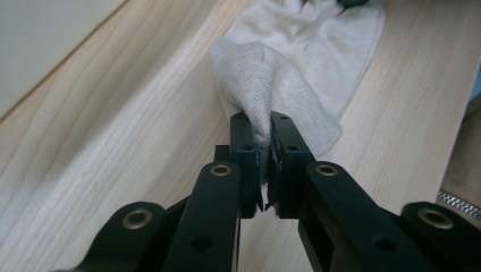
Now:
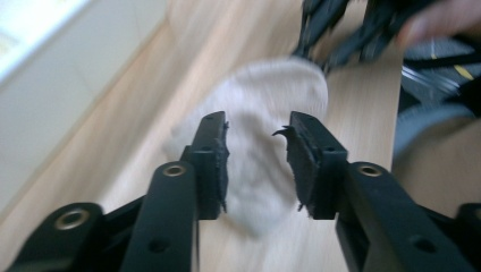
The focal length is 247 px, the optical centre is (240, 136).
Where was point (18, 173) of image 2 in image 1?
[81, 16]
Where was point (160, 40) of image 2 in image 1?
out of view
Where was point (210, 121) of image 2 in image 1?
on the gripper
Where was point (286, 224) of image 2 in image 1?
[344, 134]
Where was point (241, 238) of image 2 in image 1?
hidden
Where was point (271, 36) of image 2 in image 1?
out of view
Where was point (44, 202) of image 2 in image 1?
[101, 60]
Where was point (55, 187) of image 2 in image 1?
[112, 48]
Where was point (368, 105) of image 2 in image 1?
[452, 33]
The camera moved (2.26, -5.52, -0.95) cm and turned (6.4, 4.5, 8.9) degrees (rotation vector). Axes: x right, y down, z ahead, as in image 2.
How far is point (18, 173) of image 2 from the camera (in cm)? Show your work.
Same point in image 1: (81, 16)
Lens distortion: small
With the camera's turn undone = (81, 16) rotated by (-6.4, -4.5, -8.9) degrees = (44, 70)
Disparity in y = 70 − 173 = -103 px
Pixels from centre = 70 − 136 = -66 px
Depth = (focal length × move down − pixels from centre × move ahead) ÷ disparity = (247 × (-5.52) − (-66) × (-0.95)) ÷ (-103) = (-1363.44 − 62.7) ÷ (-103) = -1426.14 ÷ (-103) = 13.8 cm
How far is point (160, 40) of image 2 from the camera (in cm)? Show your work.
Same point in image 1: out of view, so can't triangulate
Depth by eye ≈ 20.7 cm
